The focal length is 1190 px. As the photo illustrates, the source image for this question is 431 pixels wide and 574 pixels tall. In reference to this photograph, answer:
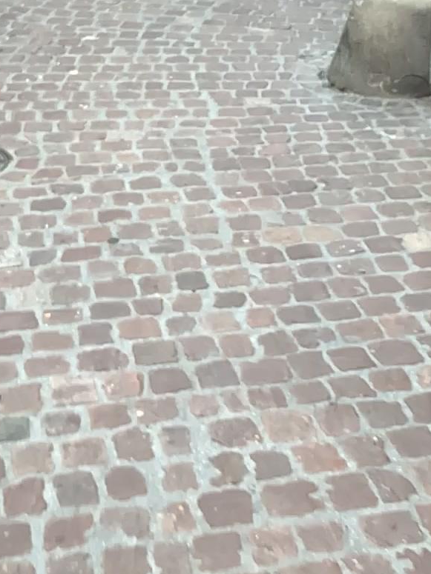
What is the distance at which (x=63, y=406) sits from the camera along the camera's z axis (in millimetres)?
2557

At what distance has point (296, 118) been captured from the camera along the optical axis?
13.3ft

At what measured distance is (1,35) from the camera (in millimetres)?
4865

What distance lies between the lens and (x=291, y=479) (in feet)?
7.71

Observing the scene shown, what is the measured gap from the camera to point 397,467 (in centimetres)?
238

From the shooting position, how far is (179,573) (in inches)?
83.6

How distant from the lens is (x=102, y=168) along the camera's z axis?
366 cm

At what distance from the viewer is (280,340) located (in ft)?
9.19

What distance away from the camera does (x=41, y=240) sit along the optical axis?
323cm
